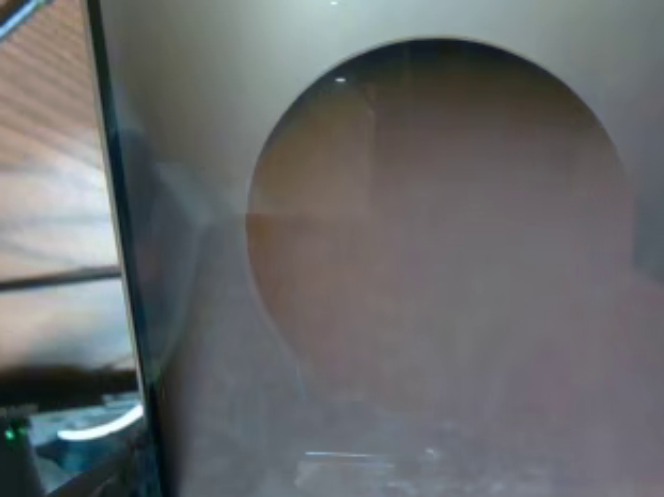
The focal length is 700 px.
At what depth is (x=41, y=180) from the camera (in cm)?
30.6

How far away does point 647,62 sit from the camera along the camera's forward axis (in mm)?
77

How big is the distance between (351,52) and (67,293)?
0.375m

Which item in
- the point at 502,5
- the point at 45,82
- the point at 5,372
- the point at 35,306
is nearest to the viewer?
the point at 502,5

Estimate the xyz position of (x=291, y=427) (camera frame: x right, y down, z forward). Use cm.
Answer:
(-0.5, 2.4, 9.4)

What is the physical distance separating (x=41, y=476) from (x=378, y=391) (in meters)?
0.480

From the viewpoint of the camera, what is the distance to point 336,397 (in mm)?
93

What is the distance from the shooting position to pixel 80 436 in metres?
0.551

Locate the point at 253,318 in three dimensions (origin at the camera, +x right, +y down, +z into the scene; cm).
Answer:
(-1.0, 0.9, 9.2)

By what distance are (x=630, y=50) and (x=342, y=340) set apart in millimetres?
50

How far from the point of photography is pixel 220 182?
0.088m

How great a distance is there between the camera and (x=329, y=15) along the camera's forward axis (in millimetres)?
81

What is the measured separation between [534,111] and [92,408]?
21.02 inches

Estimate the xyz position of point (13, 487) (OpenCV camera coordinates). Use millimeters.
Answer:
(-199, 152, 477)

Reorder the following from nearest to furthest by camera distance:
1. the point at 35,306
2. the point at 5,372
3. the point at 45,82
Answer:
the point at 45,82
the point at 35,306
the point at 5,372

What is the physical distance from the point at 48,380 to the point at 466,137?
517mm

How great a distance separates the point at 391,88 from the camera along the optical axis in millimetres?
82

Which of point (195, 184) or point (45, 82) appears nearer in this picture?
point (195, 184)

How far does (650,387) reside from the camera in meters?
0.086

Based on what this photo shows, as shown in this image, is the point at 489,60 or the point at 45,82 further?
the point at 45,82

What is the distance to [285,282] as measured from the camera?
90 mm

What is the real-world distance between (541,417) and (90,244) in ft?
1.071
